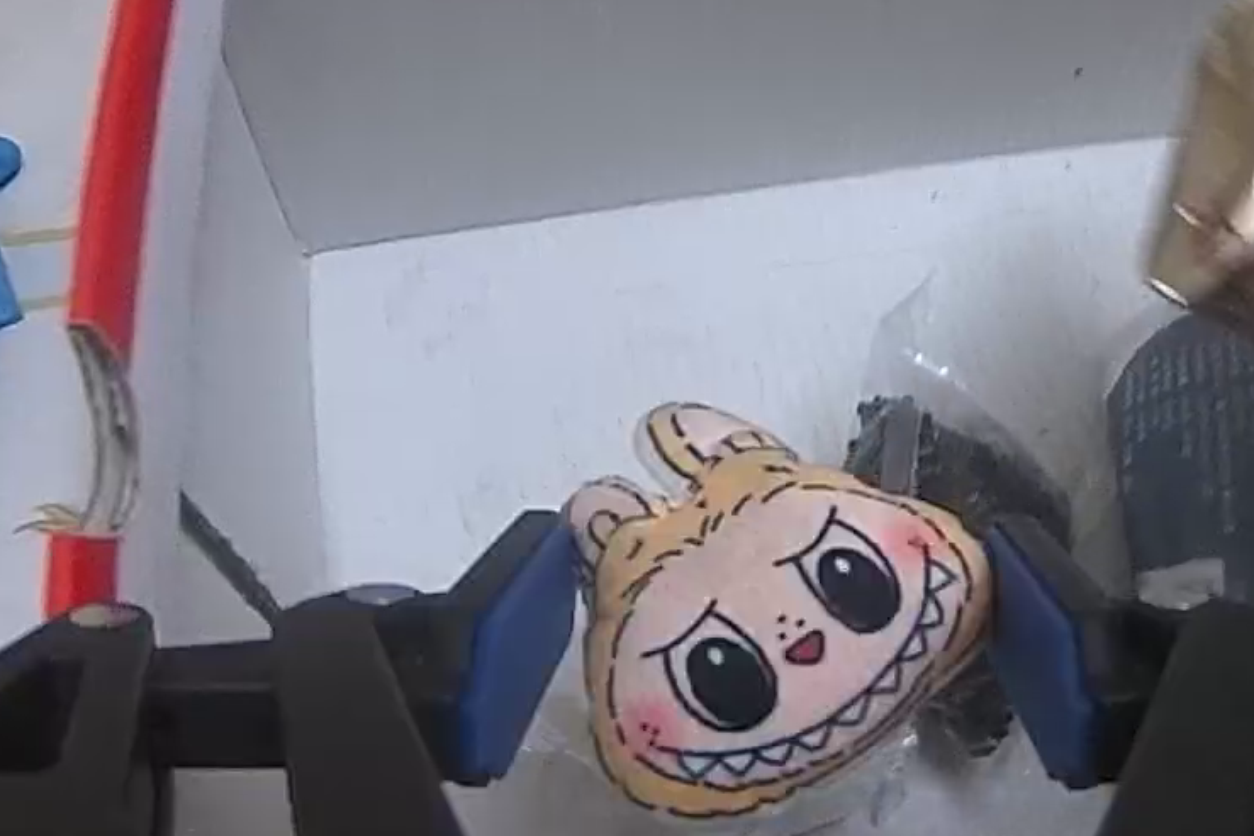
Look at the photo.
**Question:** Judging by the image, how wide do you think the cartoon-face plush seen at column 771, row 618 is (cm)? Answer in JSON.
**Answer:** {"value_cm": 4.1}

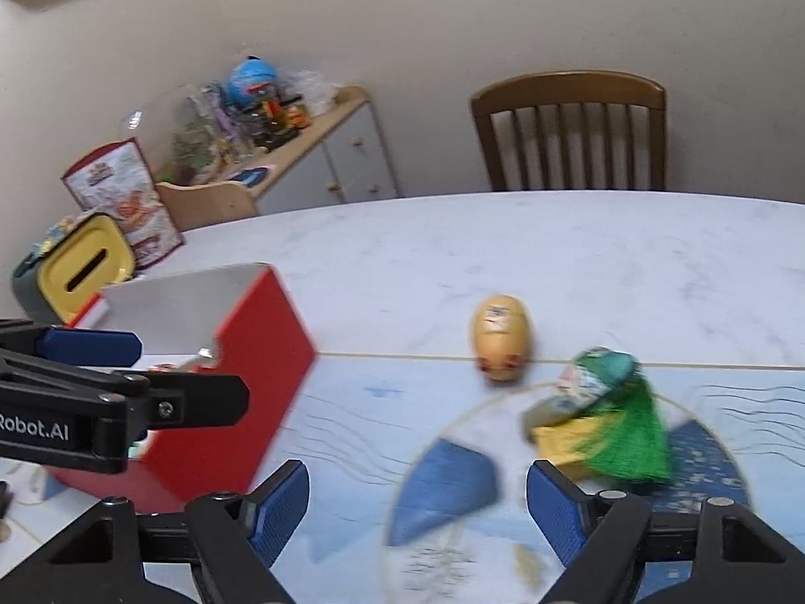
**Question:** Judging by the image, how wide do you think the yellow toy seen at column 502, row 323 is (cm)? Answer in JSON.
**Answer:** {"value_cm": 4.6}

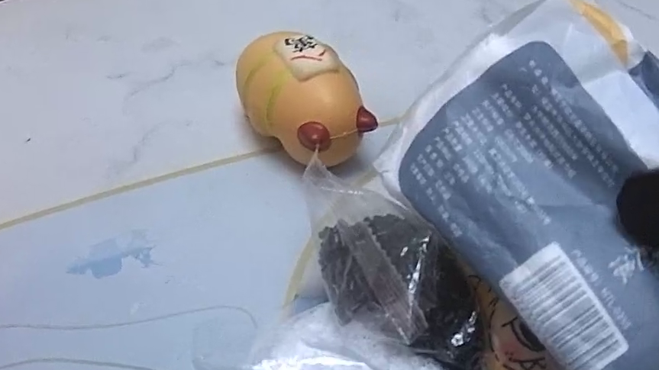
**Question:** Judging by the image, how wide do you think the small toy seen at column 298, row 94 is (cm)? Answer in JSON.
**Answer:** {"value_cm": 4.6}

